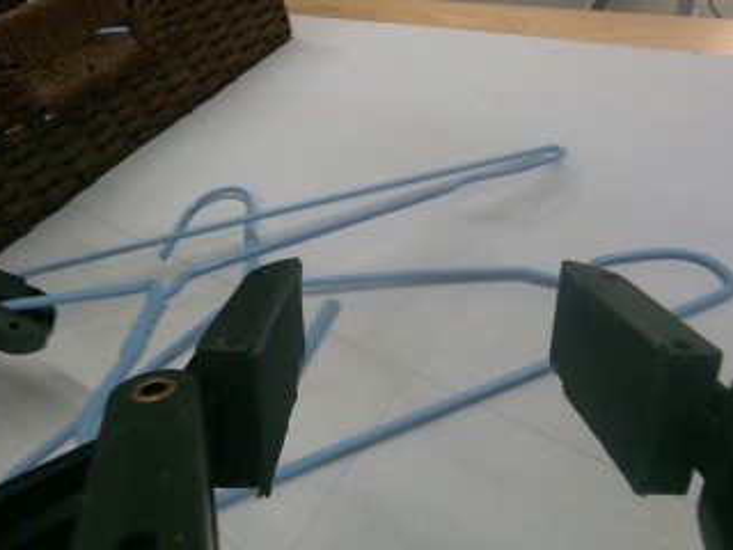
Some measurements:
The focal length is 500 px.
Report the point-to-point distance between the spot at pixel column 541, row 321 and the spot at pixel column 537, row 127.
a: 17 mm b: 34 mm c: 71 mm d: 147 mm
d: 147 mm
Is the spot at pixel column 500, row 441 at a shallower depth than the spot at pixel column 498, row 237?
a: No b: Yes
b: Yes
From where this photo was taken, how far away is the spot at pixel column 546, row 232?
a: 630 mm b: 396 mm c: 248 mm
c: 248 mm
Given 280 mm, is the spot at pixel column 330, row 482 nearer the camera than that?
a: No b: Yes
b: Yes
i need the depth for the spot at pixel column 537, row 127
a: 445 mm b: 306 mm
b: 306 mm
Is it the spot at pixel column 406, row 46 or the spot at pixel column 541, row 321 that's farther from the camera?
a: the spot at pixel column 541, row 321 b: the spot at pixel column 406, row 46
b: the spot at pixel column 406, row 46
